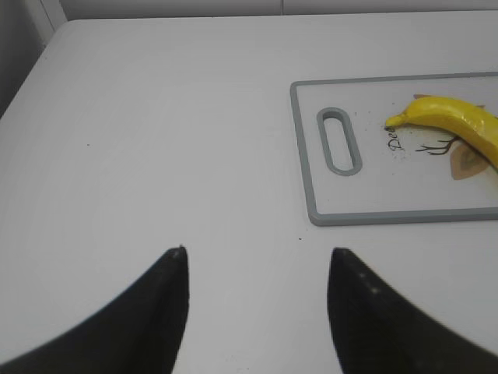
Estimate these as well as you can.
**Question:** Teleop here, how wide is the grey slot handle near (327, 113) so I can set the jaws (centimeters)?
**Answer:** 4.2 centimeters, roughly.

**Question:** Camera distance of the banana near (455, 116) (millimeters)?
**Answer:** 436 millimeters.

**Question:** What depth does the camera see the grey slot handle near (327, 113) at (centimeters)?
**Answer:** I'd estimate 48.8 centimeters.

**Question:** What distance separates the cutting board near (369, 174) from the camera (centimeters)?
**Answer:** That's 42.2 centimeters.

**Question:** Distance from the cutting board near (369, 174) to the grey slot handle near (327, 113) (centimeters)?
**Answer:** Somewhere around 10.8 centimeters.

